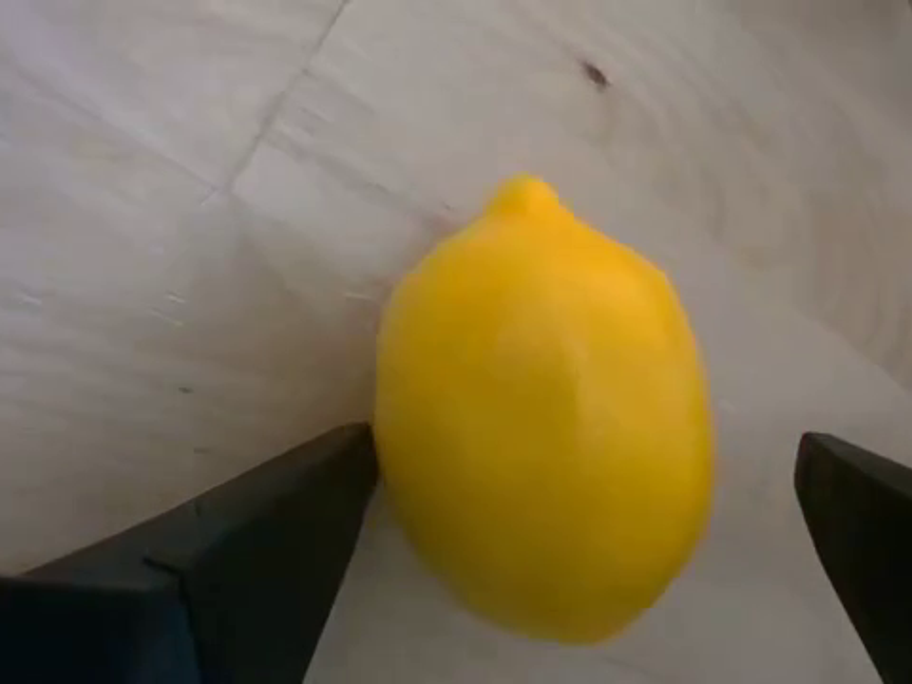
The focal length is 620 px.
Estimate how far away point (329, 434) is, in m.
0.097
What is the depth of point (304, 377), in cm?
11.4
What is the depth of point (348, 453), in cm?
9.5
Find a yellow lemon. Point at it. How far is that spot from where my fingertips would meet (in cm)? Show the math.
Where the fingertips would meet: pixel (591, 449), depth ≈ 10.9 cm
Yellow lemon: pixel (548, 411), depth ≈ 8.4 cm
Forward = object depth − fingertip depth = 8.4 − 10.9 = -2.5 cm
Right of the fingertips ≈ -0.8 cm
Down from the fingertips ≈ -0.9 cm
Straight-line distance = √(forward² + right² + down²) = √((-2.5)² + (-0.8)² + (-0.9)²) = 2.8 cm
